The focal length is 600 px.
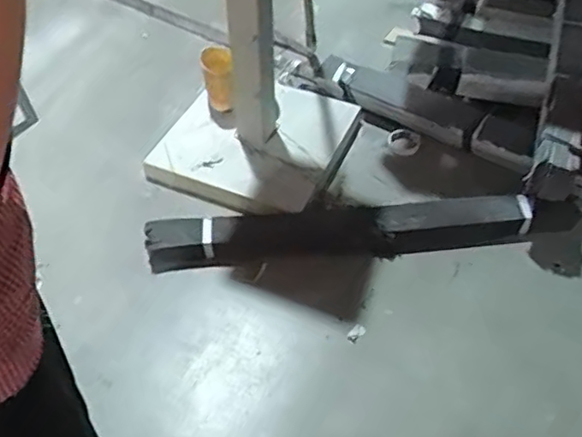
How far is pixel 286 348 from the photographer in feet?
4.03

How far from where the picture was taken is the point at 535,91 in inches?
57.72

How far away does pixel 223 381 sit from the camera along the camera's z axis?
47.51 inches

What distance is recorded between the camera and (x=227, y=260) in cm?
137.3

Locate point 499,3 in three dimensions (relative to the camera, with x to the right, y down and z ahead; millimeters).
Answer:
(606, -624, 1737)

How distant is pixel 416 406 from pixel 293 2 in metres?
1.11

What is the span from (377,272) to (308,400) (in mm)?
325

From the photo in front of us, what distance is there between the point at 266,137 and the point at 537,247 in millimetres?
699

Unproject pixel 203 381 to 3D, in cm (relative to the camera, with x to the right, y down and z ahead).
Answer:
(-17.8, 33.1, 121.3)

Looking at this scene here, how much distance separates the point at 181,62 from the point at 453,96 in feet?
2.60

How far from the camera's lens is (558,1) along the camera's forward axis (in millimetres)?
1681

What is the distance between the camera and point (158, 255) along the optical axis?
4.524 ft

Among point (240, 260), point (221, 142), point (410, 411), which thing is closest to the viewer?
point (410, 411)

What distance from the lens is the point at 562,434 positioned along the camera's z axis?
1.09 meters

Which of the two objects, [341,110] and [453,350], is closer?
[453,350]

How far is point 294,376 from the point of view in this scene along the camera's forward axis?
1.19 m

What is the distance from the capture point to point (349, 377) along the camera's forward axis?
1.19 meters

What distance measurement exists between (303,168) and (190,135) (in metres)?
0.32

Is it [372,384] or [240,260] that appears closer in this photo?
[372,384]

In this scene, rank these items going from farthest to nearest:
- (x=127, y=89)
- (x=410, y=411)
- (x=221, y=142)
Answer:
(x=127, y=89)
(x=221, y=142)
(x=410, y=411)

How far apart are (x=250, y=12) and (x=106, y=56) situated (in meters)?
0.79

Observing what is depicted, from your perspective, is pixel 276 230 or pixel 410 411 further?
pixel 276 230

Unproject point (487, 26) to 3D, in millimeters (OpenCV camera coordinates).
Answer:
(575, -562, 1747)
